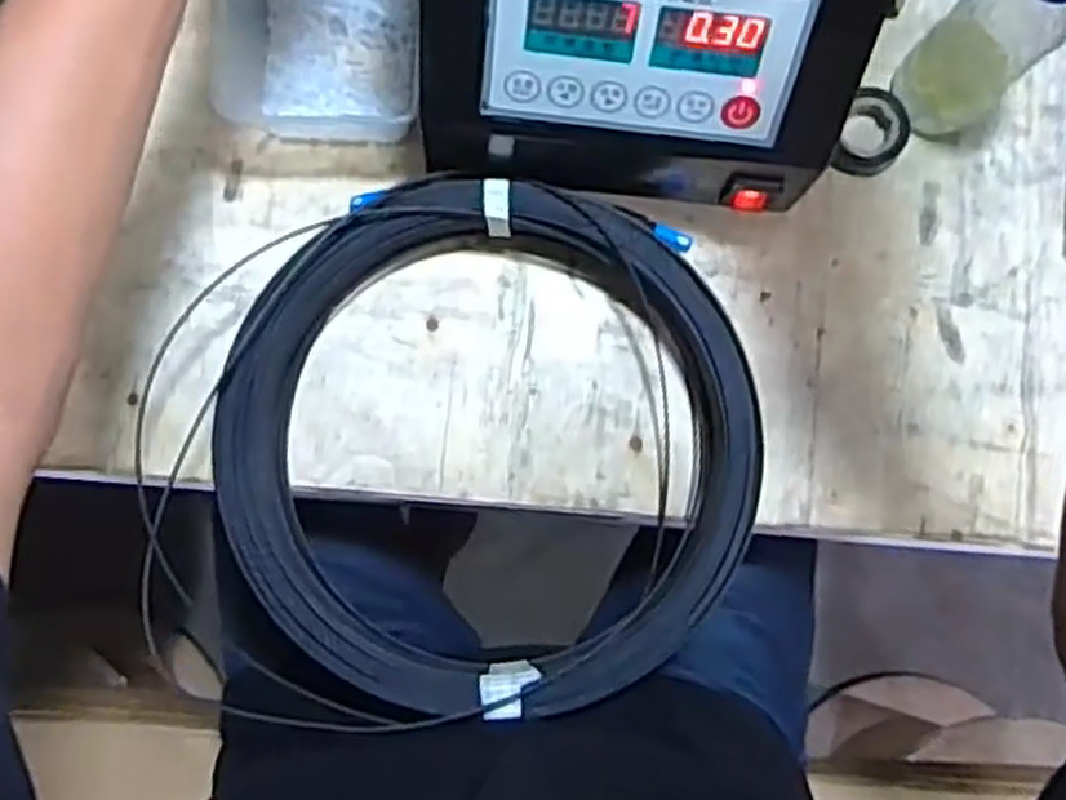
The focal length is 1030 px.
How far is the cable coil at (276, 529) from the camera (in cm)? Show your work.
Edges: (211, 445), (761, 445)
Physical size: about 31.8 cm
Size in pixels = 761 - 211 = 550 px
Depth = focal length * physical size / size in pixels = 1030 * 31.8 / 550 = 59.6 cm
